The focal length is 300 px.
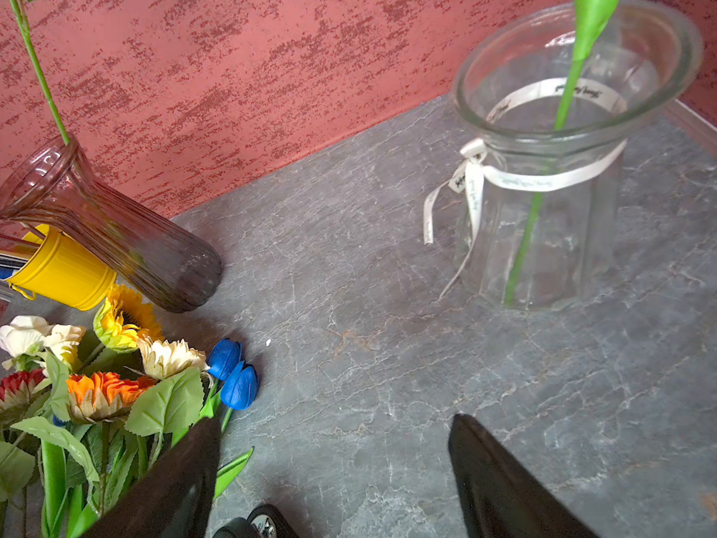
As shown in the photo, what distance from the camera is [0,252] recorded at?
39.1 cm

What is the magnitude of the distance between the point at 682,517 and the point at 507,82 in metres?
0.26

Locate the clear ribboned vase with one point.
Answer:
(548, 196)

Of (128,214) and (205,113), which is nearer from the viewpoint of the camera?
(128,214)

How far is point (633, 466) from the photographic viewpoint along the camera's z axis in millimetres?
215

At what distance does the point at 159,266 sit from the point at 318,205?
21.5 cm

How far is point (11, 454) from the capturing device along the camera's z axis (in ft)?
1.08

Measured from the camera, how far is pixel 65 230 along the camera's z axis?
27.4 cm

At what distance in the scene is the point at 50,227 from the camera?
0.42m

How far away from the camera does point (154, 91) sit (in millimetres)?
387

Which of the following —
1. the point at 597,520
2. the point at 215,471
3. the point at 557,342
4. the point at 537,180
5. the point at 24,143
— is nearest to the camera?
the point at 215,471

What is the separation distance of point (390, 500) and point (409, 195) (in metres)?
0.29

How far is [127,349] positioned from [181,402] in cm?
8.3

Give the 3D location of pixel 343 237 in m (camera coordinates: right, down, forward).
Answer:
(-0.022, -0.037, 0.380)

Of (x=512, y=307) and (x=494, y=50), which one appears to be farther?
(x=512, y=307)

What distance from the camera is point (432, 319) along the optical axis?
0.30 m

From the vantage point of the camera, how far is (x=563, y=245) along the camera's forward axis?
0.659 feet

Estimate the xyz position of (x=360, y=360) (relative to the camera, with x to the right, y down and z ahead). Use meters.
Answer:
(0.000, 0.083, 0.300)
